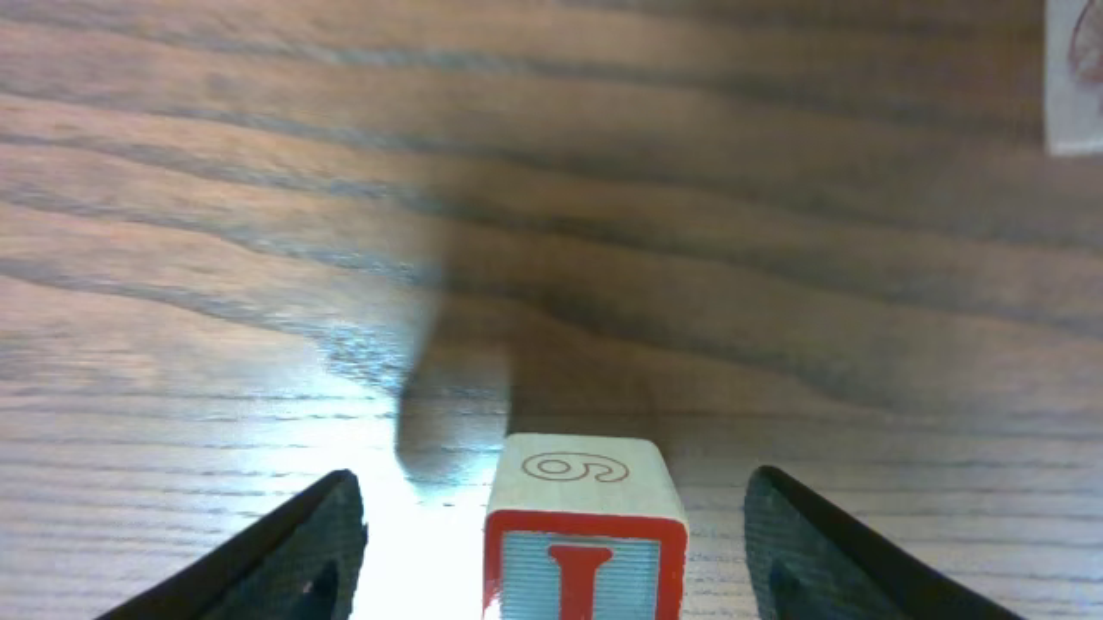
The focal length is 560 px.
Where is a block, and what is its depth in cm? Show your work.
Location: (588, 531)
Edge pixels: (486, 527), (686, 527)
Apparent span = 686 - 486 = 200 px
Physical span ≈ 2.9 cm
Distance = focal length · physical span / apparent span = 560 · 2.9 / 200 = 8.1 cm
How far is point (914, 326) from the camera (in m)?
0.104
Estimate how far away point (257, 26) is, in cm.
10.0
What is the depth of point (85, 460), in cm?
11.3
